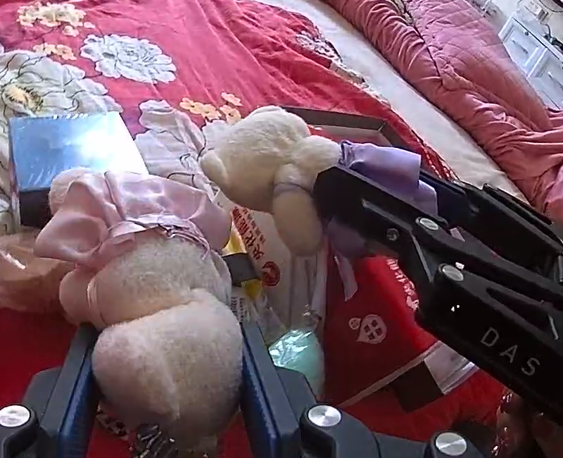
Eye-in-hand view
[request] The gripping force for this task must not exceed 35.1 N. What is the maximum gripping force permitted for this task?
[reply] 35.1 N
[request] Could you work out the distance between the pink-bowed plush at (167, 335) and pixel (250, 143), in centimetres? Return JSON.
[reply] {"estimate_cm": 10.7}
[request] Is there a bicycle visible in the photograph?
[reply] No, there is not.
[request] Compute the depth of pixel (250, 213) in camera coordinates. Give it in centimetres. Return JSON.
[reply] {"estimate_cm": 28.6}
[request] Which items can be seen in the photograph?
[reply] Plush toys, a blue box, floral bedding, red packaging and black grippers
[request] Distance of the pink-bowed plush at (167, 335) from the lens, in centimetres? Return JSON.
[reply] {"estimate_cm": 8.8}
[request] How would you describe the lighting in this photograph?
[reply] Bright, natural-looking daylight
